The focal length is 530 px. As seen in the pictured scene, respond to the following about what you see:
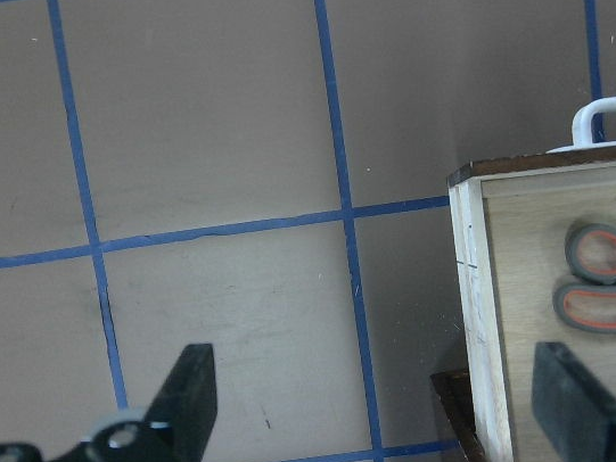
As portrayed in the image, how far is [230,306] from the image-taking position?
510 millimetres

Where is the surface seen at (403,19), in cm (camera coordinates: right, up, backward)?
(8.6, 19.1, -47.3)

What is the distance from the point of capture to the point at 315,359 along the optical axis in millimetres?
511

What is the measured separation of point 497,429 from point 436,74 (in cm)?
30.4

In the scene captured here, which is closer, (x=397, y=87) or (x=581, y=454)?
(x=581, y=454)

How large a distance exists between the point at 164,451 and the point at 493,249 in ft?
1.064

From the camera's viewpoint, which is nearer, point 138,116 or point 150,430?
point 150,430

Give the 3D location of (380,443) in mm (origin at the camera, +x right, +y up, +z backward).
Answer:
(71, -206, -517)

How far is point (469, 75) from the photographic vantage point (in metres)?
0.476

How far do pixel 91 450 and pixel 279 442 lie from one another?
45.5 centimetres

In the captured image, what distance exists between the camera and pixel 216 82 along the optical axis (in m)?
0.488

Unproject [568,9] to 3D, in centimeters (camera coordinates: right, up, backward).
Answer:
(23.5, 20.0, -46.4)

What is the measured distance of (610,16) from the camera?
1.518 feet

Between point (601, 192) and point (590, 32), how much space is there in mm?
182

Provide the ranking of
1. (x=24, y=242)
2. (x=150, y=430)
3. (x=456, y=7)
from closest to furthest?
(x=150, y=430) → (x=456, y=7) → (x=24, y=242)

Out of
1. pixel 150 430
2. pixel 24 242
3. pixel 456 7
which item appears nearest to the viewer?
pixel 150 430

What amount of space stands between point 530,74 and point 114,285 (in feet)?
1.420

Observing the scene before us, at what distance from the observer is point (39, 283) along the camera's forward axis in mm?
518

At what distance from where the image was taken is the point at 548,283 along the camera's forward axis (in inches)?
14.88

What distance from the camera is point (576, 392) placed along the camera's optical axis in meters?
0.114

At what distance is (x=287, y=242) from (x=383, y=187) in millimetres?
103

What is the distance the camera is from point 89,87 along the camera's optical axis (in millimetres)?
495

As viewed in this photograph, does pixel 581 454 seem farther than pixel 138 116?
No
